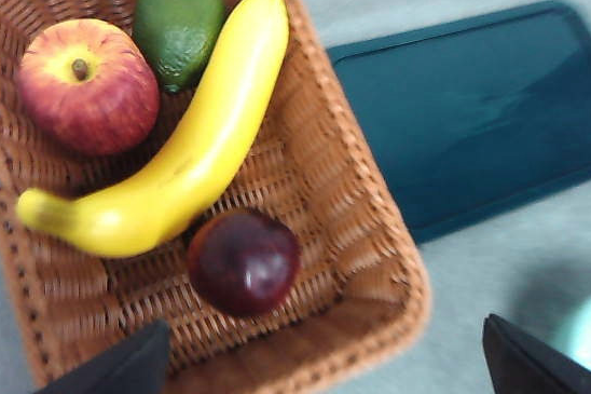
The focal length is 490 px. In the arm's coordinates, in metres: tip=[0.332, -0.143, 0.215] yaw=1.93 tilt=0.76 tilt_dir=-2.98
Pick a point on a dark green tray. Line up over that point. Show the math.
Dark green tray: at (493, 116)
Where the gripper would land: (284, 370)
Offset right in the picture ≈ 0.166 m
Offset up in the picture ≈ 0.198 m
Picture right, in the arm's axes = (cos(yaw), sin(yaw)) = (cos(1.93), sin(1.93)) = (-0.352, 0.936)
Picture up, in the arm's axes = (-sin(yaw), cos(yaw)) = (-0.936, -0.352)
Move = offset right × picture right + offset up × picture up = 0.166 × (-0.352, 0.936) + 0.198 × (-0.936, -0.352) = (-0.244, 0.086) m
Goal = tip + move = (0.332, -0.143) + (-0.244, 0.086) = (0.088, -0.057) m
Distance to move = √((-0.244)² + 0.086²) = 0.259 m
Lined up before the move (within 0.02 m)? 0.259 ≥ 0.02, so no
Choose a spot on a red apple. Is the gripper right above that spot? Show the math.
Red apple: at (86, 85)
Where the gripper would land: (284, 370)
Offset right in the picture ≈ -0.108 m
Offset up in the picture ≈ 0.138 m
Picture right, in the arm's axes = (cos(yaw), sin(yaw)) = (cos(1.93), sin(1.93)) = (-0.352, 0.936)
Picture up, in the arm's axes = (-sin(yaw), cos(yaw)) = (-0.936, -0.352)
Move = offset right × picture right + offset up × picture up = -0.108 × (-0.352, 0.936) + 0.138 × (-0.936, -0.352) = (-0.091, -0.150) m
Goal = tip + move = (0.332, -0.143) + (-0.091, -0.150) = (0.241, -0.293) m
Distance to move = √((-0.091)² + (-0.150)²) = 0.175 m
Lined up (within 0.02 m)? 0.175 ≥ 0.02, so no
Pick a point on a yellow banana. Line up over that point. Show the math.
Yellow banana: at (181, 148)
Where the gripper would land: (284, 370)
Offset right in the picture ≈ -0.061 m
Offset up in the picture ≈ 0.121 m
Picture right, in the arm's axes = (cos(yaw), sin(yaw)) = (cos(1.93), sin(1.93)) = (-0.352, 0.936)
Picture up, in the arm's axes = (-sin(yaw), cos(yaw)) = (-0.936, -0.352)
Move = offset right × picture right + offset up × picture up = -0.061 × (-0.352, 0.936) + 0.121 × (-0.936, -0.352) = (-0.092, -0.100) m
Goal = tip + move = (0.332, -0.143) + (-0.092, -0.100) = (0.240, -0.243) m
Distance to move = √((-0.092)² + (-0.100)²) = 0.136 m
Lined up before the move (within 0.02 m)? 0.136 ≥ 0.02, so no
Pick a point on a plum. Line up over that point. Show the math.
Plum: at (243, 261)
Where the gripper would land: (284, 370)
Offset right in the picture ≈ -0.023 m
Offset up in the picture ≈ 0.052 m
Picture right, in the arm's axes = (cos(yaw), sin(yaw)) = (cos(1.93), sin(1.93)) = (-0.352, 0.936)
Picture up, in the arm's axes = (-sin(yaw), cos(yaw)) = (-0.936, -0.352)
Move = offset right × picture right + offset up × picture up = -0.023 × (-0.352, 0.936) + 0.052 × (-0.936, -0.352) = (-0.041, -0.040) m
Goal = tip + move = (0.332, -0.143) + (-0.041, -0.040) = (0.291, -0.183) m
Distance to move = √((-0.041)² + (-0.040)²) = 0.057 m
Lined up before the move (within 0.02 m)? 0.057 ≥ 0.02, so no
